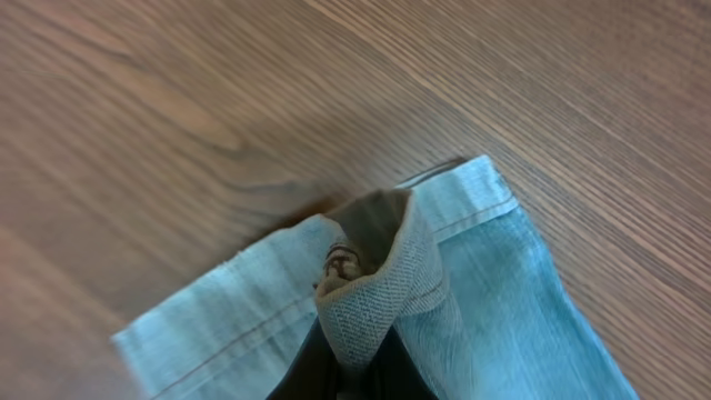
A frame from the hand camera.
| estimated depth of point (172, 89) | 8.2 inches |
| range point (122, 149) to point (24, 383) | 5.5 inches |
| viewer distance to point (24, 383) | 7.8 inches |
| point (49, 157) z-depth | 8.1 inches |
